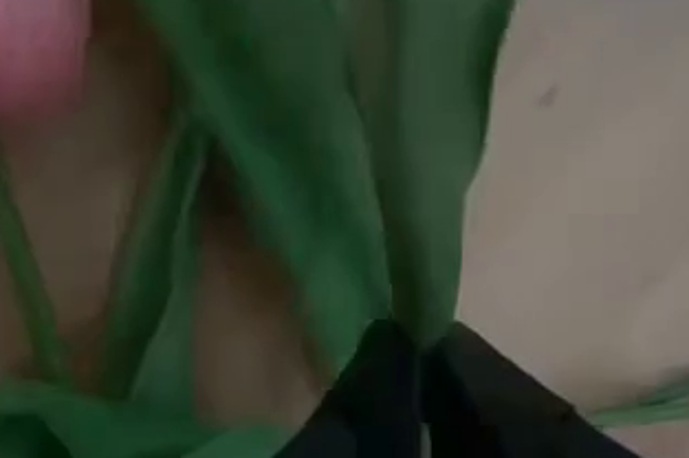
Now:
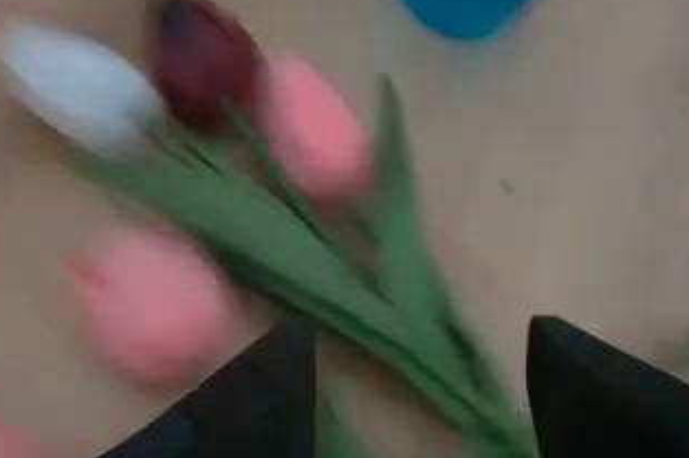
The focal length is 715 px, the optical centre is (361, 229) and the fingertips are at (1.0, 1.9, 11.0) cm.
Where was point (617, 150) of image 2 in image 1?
[674, 137]
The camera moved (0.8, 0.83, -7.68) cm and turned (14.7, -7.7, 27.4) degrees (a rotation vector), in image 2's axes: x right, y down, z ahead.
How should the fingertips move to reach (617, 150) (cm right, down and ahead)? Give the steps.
In image 1: (674, 137)
Lens distortion: small
Corrected for the turn = (674, 137) rotated by (-14.7, 7.7, -27.4) degrees = (744, 152)
Disparity in x = 744 - 617 = 127 px
Pixels from centre = 744 - 361 = 383 px
Depth = (focal length · move right - pixels from centre · move ahead) / disparity = (715 · 0.8 - 383 · (-7.68)) / 127 = (572 - (-2941.44)) / 127 = 3513.44 / 127 = 27.7 cm
Right of the camera = (x - centre x) · depth / focal length = (617 - 361) · 27.7 / 715 = 9.9 cm
Down from the camera = (y - centre y) · depth / focal length = (150 - 229) · 27.7 / 715 = -3.1 cm
Offset = (right, down, depth) - fingertips = (9.9, -3.1, 27.7) - (1.0, 1.9, 11.0) = (8.9, -5.0, 16.7) cm
Would the fingertips close on that exact spot? no
